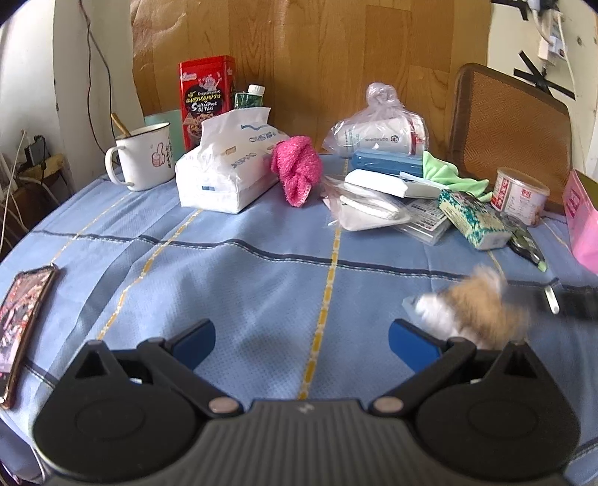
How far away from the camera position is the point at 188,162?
260mm

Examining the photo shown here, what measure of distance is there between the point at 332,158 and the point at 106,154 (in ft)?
1.144

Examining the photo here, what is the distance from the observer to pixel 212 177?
0.259 m

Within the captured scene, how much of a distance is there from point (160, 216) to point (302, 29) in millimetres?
427

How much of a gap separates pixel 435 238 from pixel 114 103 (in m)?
0.724

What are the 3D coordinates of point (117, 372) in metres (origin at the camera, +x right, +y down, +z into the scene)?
(-0.055, 0.034, 0.062)

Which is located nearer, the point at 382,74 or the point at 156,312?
the point at 156,312

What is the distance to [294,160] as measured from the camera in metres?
0.278

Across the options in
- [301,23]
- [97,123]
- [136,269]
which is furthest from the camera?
[97,123]

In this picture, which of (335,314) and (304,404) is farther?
(335,314)

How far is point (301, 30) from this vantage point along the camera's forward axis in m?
0.394

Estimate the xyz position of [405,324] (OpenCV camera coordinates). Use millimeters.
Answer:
(46, 32, 121)

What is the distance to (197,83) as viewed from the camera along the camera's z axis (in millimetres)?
361

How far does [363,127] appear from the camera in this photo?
42.1cm

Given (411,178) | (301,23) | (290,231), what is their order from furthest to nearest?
(301,23) > (411,178) > (290,231)

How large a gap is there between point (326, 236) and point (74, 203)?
0.400 meters

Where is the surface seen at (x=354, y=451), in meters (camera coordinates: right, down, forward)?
(0.009, 0.037, 0.043)

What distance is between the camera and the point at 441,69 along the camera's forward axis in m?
0.406

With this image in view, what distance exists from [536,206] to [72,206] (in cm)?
65.8

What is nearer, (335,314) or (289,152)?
(335,314)

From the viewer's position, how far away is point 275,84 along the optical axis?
1.539 ft

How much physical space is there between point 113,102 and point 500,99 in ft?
2.839

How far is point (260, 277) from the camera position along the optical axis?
200 mm
